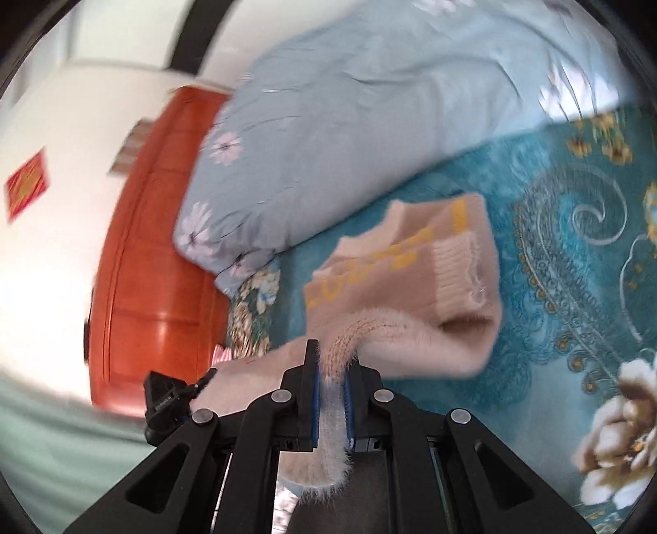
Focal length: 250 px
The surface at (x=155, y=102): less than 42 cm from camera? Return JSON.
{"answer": false}
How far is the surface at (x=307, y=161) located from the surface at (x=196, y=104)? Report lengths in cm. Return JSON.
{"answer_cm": 99.5}
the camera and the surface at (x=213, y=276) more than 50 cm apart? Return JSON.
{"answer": true}
